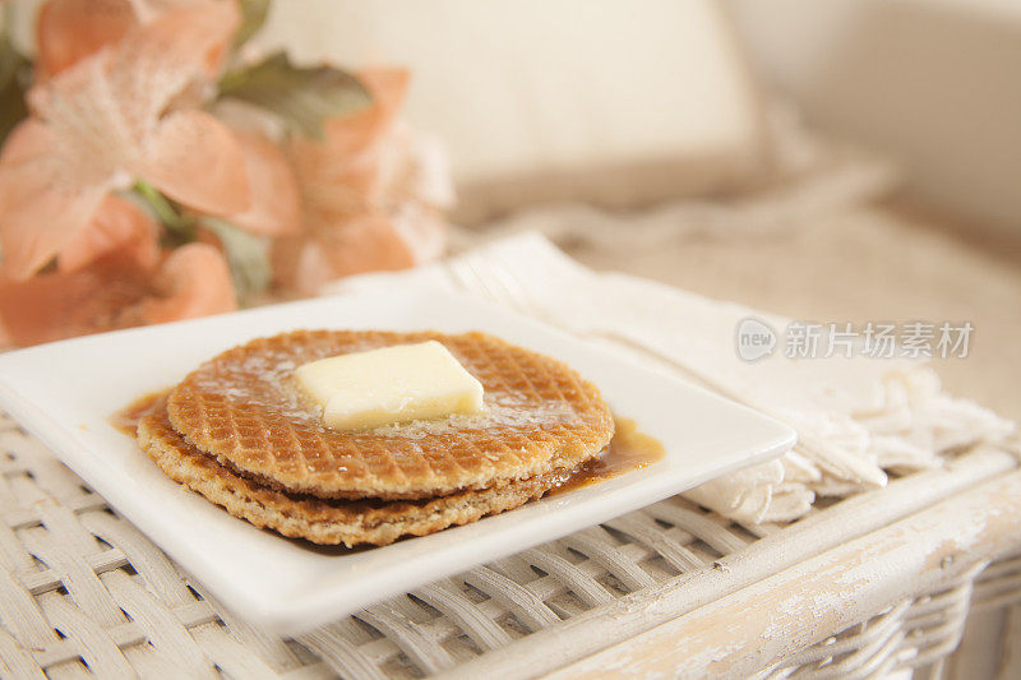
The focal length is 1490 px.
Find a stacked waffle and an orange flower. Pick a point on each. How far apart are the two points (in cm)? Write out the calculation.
Stacked waffle: pixel (379, 465), depth ≈ 30.5 cm
Orange flower: pixel (365, 194), depth ≈ 46.5 cm
Gap across the image ≈ 7.3 cm
Depth gap = 46.5 - 30.5 = 16.0 cm
Total distance = √(gap across the image² + depth gap²) = √(7.3² + 16.0²) = 17.6 cm
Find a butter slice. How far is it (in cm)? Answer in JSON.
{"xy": [389, 385], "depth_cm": 32.4}
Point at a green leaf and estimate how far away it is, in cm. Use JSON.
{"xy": [298, 92], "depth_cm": 44.5}
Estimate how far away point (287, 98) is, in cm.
44.6
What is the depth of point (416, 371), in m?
0.33
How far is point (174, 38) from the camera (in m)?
0.40
